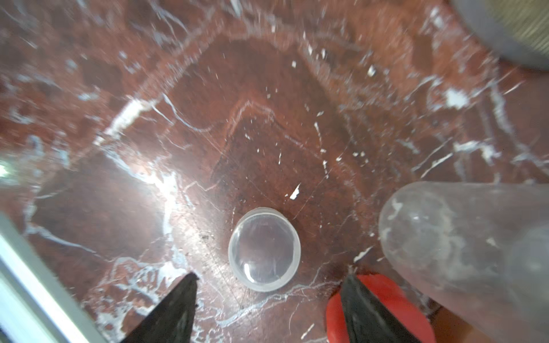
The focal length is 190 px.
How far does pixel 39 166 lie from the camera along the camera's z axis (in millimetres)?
145

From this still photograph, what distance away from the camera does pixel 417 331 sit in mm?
131

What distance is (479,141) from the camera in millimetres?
167

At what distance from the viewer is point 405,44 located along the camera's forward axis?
162 millimetres

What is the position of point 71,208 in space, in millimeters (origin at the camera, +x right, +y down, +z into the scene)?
(-150, 25, 146)

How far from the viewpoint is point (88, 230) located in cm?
14.7

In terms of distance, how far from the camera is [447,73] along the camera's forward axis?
16.5cm

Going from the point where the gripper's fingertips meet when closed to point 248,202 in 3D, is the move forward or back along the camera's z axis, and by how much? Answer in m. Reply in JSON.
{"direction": "forward", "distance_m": 0.060}

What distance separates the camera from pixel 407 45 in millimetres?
162

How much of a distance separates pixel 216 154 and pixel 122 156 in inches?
2.79

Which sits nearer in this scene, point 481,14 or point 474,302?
point 474,302

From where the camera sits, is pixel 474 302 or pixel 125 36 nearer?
pixel 474 302

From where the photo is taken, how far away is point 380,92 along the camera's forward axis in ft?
0.528

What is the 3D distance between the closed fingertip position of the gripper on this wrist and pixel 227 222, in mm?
69

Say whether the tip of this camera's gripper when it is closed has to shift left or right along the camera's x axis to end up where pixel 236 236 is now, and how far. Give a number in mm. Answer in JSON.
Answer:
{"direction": "left", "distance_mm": 26}

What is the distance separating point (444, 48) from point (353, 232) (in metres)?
0.166

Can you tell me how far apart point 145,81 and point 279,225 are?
5.82 inches

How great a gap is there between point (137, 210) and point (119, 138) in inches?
2.10

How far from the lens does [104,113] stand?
14.7 centimetres

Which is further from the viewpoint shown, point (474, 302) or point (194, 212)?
point (194, 212)

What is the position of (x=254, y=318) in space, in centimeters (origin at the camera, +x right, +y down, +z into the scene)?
(-1.1, 11.0, 15.6)

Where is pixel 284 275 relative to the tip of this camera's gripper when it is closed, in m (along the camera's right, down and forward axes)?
(0.013, 0.027, 0.061)

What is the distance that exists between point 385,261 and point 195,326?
0.164 meters

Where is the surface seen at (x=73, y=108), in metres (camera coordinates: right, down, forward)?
(-0.147, -0.046, 0.146)

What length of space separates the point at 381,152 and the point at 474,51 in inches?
4.58
